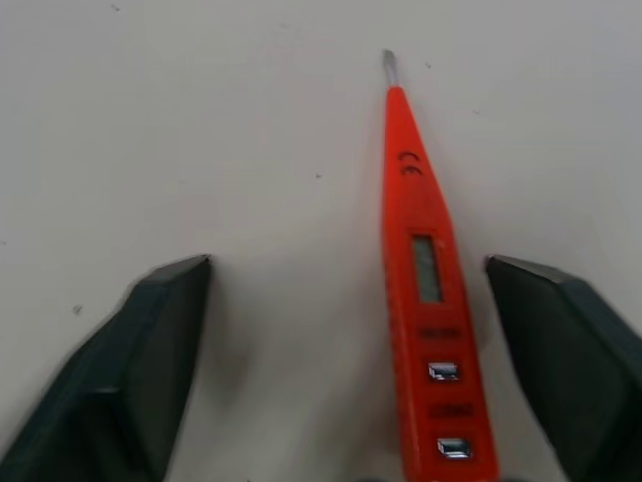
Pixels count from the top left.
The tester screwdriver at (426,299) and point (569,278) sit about 2.7 centimeters from each other.
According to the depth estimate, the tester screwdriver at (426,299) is 9.1 centimeters from the camera.
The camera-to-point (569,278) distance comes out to 7.7 centimeters.
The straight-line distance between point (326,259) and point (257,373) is 3.2 centimeters.
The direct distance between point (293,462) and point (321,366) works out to 2.1 centimeters.
